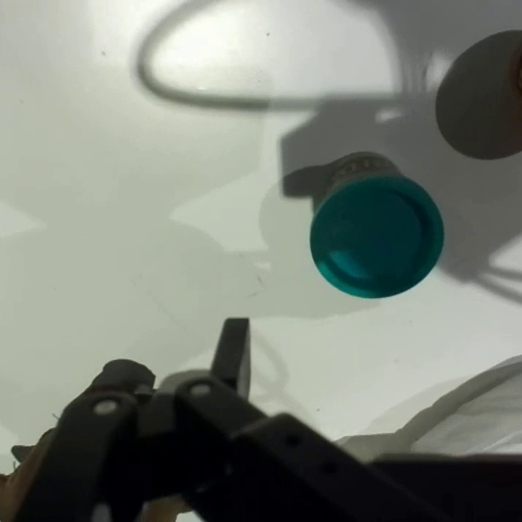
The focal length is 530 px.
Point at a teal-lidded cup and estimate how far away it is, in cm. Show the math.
Pixel: (376, 223)
Opposite edges: (314, 204), (440, 254)
Size in pixels = √((440 − 314)² + (254 − 204)²) = 136 px
Actual size ≈ 5.2 cm
Depth = focal length × actual size / size in pixels = 530 × 5.2 / 136 = 20.3 cm
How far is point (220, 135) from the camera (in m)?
0.240
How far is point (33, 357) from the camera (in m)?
0.308
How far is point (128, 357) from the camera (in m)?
0.305
